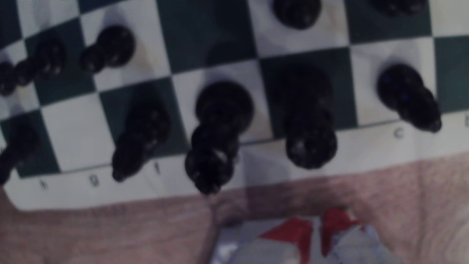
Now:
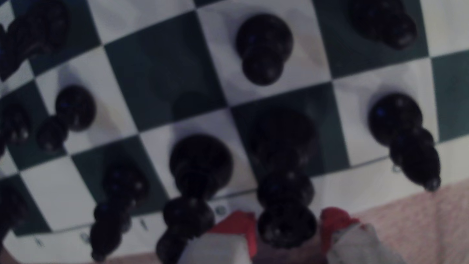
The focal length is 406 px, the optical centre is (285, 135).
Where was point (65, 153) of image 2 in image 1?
[93, 89]
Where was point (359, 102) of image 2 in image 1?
[370, 68]
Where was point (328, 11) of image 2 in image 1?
out of view
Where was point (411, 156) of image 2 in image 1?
[415, 107]
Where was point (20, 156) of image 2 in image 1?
[45, 91]
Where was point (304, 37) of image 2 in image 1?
[330, 6]
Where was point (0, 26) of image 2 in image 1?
out of view
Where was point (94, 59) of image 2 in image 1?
[143, 4]
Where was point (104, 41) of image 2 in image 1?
out of view
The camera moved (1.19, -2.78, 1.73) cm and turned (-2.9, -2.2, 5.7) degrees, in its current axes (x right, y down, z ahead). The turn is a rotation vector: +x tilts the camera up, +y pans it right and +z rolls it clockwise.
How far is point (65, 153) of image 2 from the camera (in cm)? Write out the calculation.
Match in image 1: (93, 89)
Lens distortion: too large to triangulate
Depth ≈ 14.8 cm
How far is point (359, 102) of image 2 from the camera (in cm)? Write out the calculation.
Match in image 1: (370, 68)
Lens distortion: small
Without the rotation = (370, 68) rotated by (2.9, 2.2, -5.7) degrees = (379, 37)
Parallax in y = 37 − 102 = -65 px
Pixels from centre = 37 − 135 = -98 px
Depth = (focal length × move down − pixels from centre × move ahead) / parallax = (406 × (-2.78) − (-98) × 1.73) / (-65) = (-1128.68 − (-169.54)) / (-65) = -959.14 / (-65) = 14.8 cm
